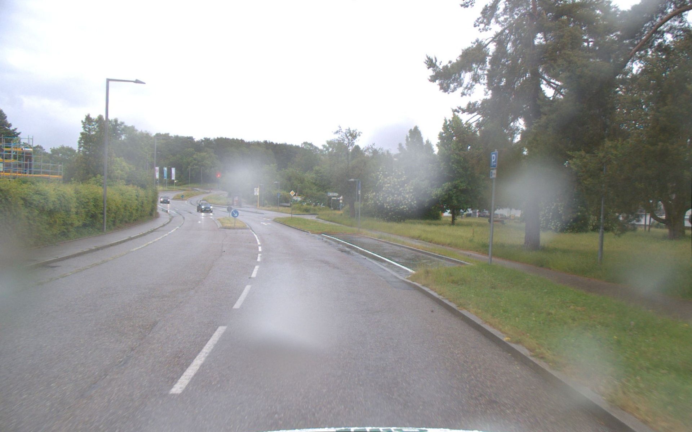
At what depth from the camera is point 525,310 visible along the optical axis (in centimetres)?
886

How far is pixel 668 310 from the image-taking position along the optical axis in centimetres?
973

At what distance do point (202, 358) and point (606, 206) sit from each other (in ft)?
48.4

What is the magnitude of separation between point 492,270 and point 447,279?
2815 millimetres

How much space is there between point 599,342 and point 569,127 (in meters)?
9.34

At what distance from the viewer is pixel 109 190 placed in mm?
34724

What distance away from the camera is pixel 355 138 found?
60.1 metres

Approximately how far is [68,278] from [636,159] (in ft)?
41.1

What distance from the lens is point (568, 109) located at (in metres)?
14.1

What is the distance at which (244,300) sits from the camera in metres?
10.3

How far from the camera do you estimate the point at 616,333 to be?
7.25 m

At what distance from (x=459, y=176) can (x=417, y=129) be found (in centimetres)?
1374

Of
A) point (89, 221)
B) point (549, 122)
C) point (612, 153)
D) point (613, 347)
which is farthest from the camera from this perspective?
point (89, 221)

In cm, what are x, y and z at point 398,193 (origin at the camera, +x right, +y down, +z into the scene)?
(405, -157, 5001)

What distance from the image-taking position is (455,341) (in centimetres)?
700

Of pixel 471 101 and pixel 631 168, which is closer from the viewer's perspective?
pixel 631 168

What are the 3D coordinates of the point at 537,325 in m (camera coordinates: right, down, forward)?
(2.39, 1.39, 7.50)

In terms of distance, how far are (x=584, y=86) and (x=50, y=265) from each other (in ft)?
49.0

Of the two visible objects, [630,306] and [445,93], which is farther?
[445,93]

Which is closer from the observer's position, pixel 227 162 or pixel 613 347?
pixel 613 347

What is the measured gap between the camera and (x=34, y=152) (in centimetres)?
4889

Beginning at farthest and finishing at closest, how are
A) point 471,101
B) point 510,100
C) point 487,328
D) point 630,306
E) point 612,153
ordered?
point 471,101, point 510,100, point 612,153, point 630,306, point 487,328

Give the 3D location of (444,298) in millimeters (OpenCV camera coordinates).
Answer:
(1584, 1395, 9903)
